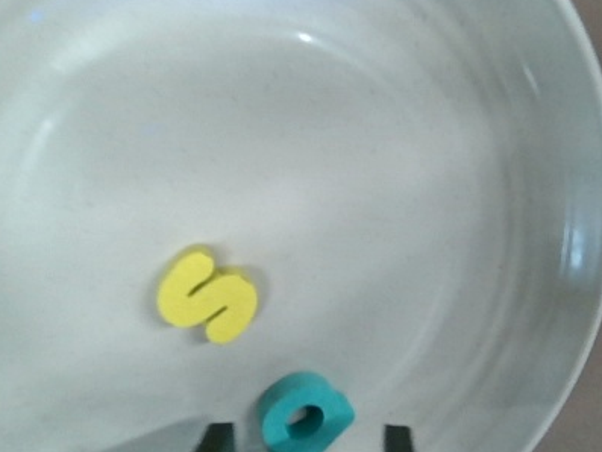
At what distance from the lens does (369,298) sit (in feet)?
0.549

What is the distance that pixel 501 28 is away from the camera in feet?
0.472

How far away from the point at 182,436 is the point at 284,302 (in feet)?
0.155

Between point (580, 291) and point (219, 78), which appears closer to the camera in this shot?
point (219, 78)

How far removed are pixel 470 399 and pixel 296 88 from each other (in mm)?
109

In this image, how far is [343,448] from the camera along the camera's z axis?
177mm

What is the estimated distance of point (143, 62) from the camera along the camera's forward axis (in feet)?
0.453

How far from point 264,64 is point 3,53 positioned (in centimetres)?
5.6

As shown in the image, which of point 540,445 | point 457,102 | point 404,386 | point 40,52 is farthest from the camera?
point 540,445

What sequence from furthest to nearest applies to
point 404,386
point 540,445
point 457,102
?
point 540,445
point 404,386
point 457,102

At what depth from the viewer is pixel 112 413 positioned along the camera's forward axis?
0.158m

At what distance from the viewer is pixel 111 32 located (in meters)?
0.134

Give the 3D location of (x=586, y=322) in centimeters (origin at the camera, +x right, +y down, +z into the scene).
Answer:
(8.5, 2.9, 16.6)

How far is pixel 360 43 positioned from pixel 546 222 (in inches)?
2.89

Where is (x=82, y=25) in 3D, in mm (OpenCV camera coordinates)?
(-47, -43, 132)

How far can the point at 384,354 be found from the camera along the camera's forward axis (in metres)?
0.173

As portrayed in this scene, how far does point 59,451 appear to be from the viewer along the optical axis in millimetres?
156

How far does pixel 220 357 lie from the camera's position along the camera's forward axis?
162 millimetres

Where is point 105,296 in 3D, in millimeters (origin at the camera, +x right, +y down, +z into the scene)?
(-48, 18, 150)

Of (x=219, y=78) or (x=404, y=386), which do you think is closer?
(x=219, y=78)

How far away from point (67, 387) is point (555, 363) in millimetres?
138

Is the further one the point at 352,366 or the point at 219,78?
the point at 352,366

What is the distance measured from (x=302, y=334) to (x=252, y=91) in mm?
68
